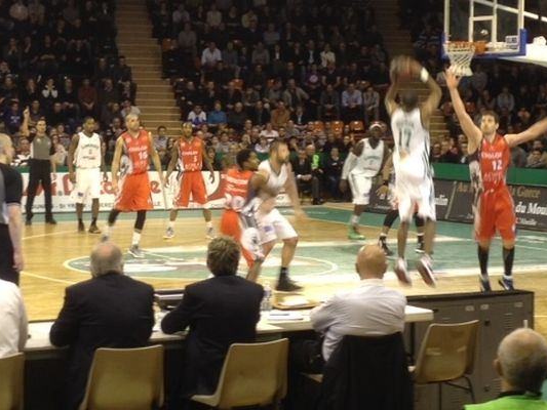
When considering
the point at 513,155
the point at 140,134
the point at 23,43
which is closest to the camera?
the point at 140,134

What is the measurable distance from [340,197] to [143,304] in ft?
68.5

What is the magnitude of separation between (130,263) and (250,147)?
11.8 meters

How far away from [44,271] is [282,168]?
431 centimetres

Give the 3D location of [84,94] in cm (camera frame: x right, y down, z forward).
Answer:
(-465, -272, 2771)

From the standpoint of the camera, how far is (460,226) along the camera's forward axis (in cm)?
2205

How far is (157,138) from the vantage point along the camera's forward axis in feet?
88.7

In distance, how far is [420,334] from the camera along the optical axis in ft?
27.9

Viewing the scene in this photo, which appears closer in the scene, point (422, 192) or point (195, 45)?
point (422, 192)

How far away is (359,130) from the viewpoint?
29765 mm

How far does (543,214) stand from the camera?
2139cm

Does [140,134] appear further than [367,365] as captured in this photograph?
Yes

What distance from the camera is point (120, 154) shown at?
55.5 ft

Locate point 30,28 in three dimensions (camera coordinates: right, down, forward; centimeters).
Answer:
(-630, -458, 2913)

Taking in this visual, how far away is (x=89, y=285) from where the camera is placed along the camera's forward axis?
686cm

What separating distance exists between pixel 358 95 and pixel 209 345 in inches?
928

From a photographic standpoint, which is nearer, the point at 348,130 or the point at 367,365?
the point at 367,365

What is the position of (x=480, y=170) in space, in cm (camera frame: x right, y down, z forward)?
(225, -37, 1223)

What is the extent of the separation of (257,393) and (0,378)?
62.9 inches

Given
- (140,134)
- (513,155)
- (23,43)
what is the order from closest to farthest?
1. (140,134)
2. (513,155)
3. (23,43)

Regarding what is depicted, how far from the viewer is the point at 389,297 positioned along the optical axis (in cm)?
701

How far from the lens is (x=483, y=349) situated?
886 cm

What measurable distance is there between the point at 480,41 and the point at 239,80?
486 inches
